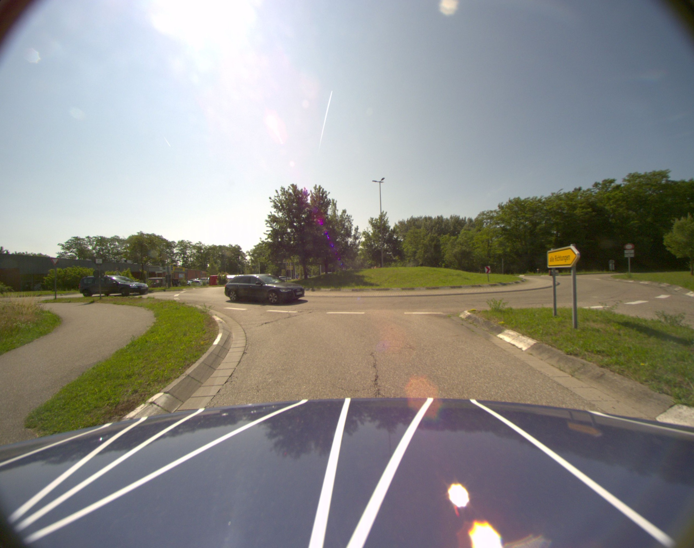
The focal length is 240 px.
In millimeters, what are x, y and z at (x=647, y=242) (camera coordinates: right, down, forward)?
(48656, -5511, 39672)

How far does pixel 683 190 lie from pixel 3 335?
274 ft

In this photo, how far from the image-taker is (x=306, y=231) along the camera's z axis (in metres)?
24.1

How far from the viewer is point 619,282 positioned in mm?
20503

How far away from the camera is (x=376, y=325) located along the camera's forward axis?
7.71 metres

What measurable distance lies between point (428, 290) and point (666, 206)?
60311mm

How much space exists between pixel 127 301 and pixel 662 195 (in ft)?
258

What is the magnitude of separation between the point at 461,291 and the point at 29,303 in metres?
20.4

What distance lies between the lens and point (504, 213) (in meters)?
46.1

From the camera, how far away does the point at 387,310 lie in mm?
10531

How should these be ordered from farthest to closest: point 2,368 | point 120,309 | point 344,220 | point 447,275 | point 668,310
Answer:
point 344,220 → point 447,275 → point 120,309 → point 668,310 → point 2,368

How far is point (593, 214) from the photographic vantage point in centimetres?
3807

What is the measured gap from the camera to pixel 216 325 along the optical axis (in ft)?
25.0

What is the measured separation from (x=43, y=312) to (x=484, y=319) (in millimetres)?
17112

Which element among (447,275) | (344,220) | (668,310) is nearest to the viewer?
(668,310)

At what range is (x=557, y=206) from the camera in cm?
3982

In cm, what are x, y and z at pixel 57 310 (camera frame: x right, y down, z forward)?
(-1538, 180, 1287)

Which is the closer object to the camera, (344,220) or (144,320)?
(144,320)

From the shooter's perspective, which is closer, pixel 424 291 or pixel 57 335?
pixel 57 335

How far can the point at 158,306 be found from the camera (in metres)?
12.2

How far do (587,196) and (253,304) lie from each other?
178 ft

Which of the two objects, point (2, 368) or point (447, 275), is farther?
point (447, 275)

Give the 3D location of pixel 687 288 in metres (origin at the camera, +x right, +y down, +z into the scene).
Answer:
(18.04, 0.64, 12.96)
